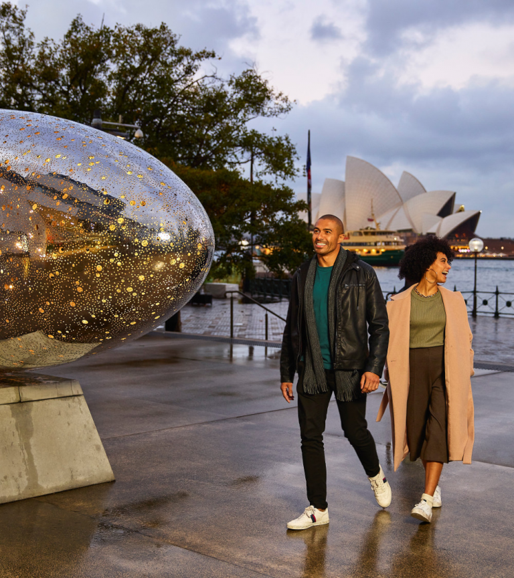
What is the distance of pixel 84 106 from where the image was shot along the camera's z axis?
1627 centimetres

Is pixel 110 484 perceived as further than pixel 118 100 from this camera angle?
No

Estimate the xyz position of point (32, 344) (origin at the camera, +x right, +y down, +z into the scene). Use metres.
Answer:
(-1.19, 0.30, 3.57)

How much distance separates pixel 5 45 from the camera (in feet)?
53.9

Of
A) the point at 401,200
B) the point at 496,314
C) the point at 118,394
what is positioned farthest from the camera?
the point at 401,200

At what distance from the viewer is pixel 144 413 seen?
615 cm

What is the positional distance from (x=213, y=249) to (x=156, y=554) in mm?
1616

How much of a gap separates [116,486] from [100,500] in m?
0.28

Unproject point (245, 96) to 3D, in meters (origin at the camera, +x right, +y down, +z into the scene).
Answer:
(-0.29, -4.84, 16.89)

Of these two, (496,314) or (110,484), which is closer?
(110,484)

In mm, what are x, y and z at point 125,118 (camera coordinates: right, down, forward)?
(-3220, -4170, 16453)

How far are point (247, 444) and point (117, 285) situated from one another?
85.4 inches

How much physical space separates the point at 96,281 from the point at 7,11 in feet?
51.6

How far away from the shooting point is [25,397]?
3971mm

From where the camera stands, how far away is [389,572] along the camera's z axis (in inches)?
114

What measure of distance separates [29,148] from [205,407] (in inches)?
144

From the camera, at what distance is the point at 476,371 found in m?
8.73

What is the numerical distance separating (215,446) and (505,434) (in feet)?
7.86

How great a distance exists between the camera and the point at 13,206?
10.7 feet

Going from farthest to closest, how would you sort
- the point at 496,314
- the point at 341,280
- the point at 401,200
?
the point at 401,200
the point at 496,314
the point at 341,280

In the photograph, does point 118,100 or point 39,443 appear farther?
point 118,100

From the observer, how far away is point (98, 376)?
814cm

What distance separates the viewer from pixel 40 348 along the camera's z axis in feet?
11.8
